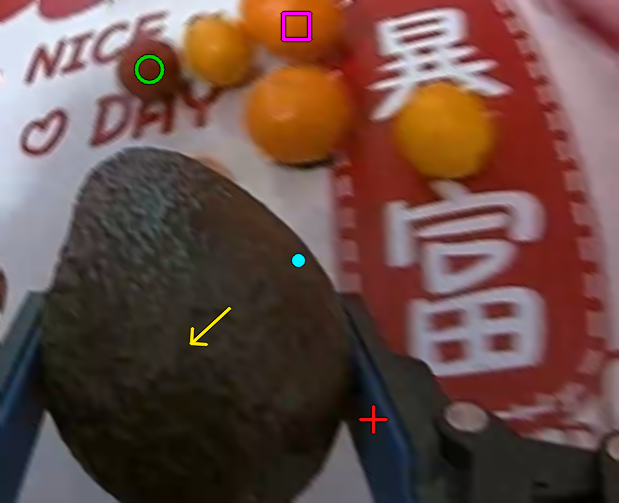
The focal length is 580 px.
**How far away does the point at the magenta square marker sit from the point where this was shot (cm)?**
22.1

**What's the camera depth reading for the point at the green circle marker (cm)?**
24.5

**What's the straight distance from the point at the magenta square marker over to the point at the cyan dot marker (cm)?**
14.7

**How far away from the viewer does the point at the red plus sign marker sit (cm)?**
9.4

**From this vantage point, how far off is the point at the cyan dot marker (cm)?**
10.6

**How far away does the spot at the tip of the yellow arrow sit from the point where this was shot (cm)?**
8.9

